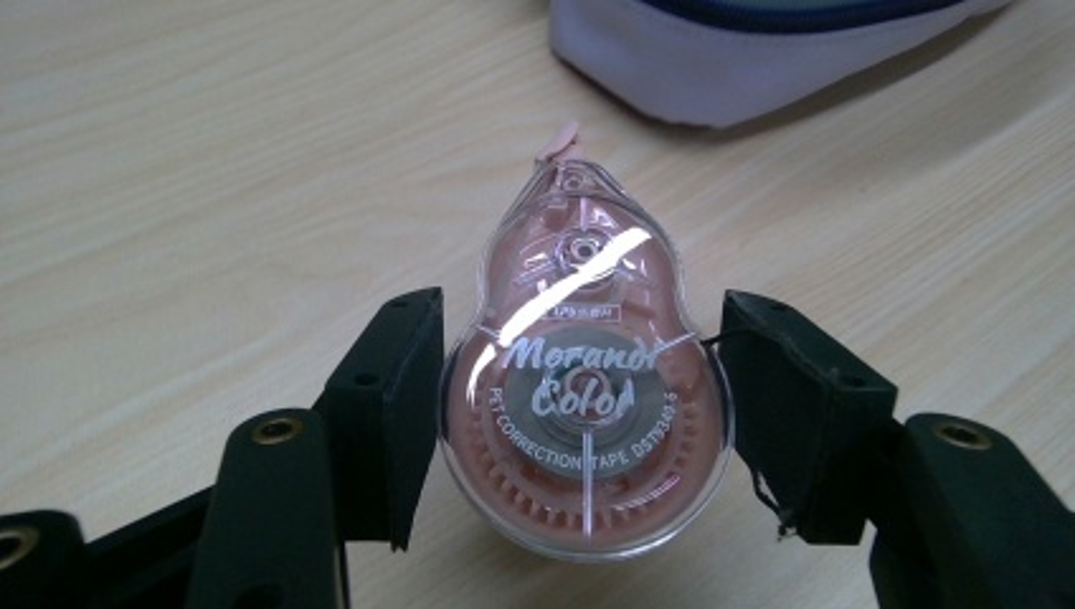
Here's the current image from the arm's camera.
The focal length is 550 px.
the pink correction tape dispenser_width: 4.7 centimetres.
